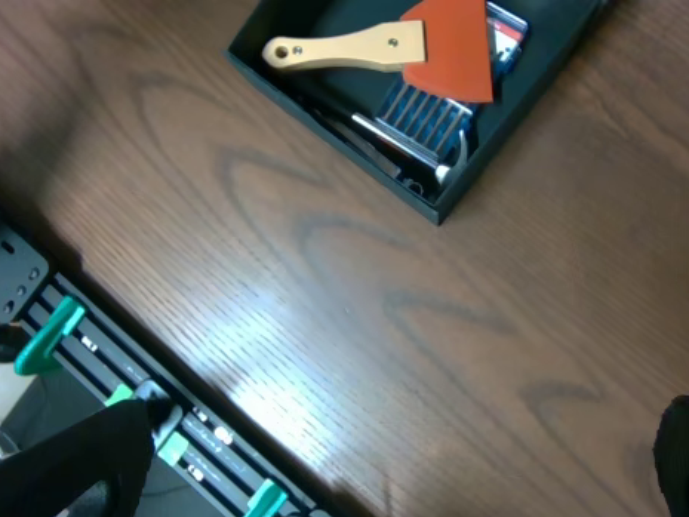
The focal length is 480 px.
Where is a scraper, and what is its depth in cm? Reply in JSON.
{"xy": [431, 45], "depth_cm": 37.8}
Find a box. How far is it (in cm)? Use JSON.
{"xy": [319, 95], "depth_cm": 40.2}
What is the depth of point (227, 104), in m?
0.431
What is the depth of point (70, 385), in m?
0.437
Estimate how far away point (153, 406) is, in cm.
39.8
